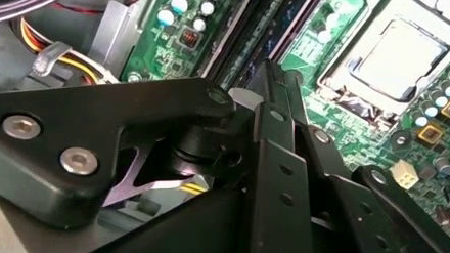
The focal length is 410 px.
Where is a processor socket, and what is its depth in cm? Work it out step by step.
Pixel: (404, 42)
Opposite edges: (350, 29), (434, 78)
Apparent size = √((434 - 350)² + (78 - 29)²) = 97 px
Real size ≈ 5.1 cm
Distance from the camera = focal length × real size / apparent size = 410 × 5.1 / 97 = 21.6 cm
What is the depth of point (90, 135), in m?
0.079
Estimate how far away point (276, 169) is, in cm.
9.1
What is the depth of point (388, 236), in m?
0.086
